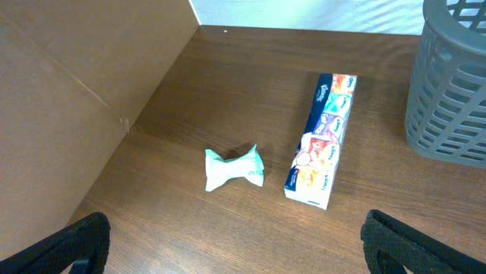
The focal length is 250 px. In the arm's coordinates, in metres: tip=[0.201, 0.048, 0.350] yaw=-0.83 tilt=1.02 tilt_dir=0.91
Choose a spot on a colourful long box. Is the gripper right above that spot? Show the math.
Colourful long box: pixel (307, 187)
Spot straight below the gripper: (299, 272)
Gap right in the image ~ 0.030 m
Gap up in the image ~ 0.120 m
Image right, in the arm's axes = (cos(yaw), sin(yaw)) = (cos(-0.83), sin(-0.83)) = (0.675, -0.738)
Image up, in the arm's axes = (-sin(yaw), cos(yaw)) = (0.738, 0.675)
Move = gap right * image right + gap up * image up = 0.030 * (0.675, -0.738) + 0.120 * (0.738, 0.675) = (0.109, 0.059) m
Target = tip + move = (0.201, 0.048) + (0.109, 0.059) = (0.310, 0.107) m
Distance to move = sqrt(0.109**2 + 0.059**2) = 0.124 m
Lined up (within 0.02 m)? 0.124 >= 0.02, so no
